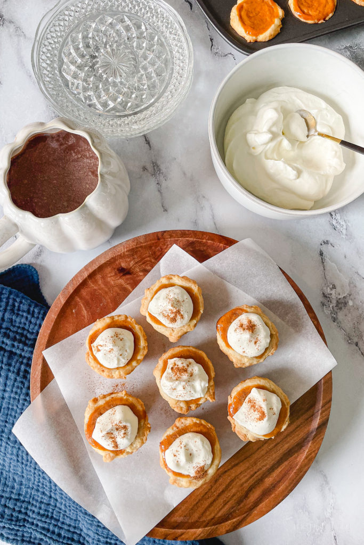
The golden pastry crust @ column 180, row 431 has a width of 0.052 meters.
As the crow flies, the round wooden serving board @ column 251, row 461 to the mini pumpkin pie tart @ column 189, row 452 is 0.062 meters.
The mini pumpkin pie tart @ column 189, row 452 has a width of 0.058 meters.
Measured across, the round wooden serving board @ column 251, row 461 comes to 0.266 meters.
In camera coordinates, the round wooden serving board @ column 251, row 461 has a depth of 0.555 meters.
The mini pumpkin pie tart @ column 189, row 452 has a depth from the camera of 0.528 meters.
